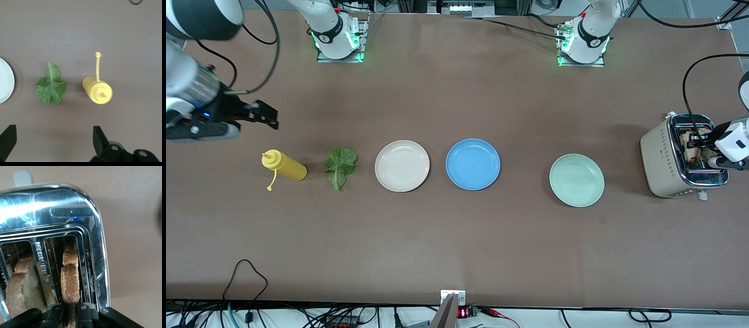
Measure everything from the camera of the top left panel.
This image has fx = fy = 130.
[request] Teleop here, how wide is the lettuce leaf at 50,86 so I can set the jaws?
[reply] 11.0 cm
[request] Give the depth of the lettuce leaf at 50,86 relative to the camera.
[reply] 50.4 cm
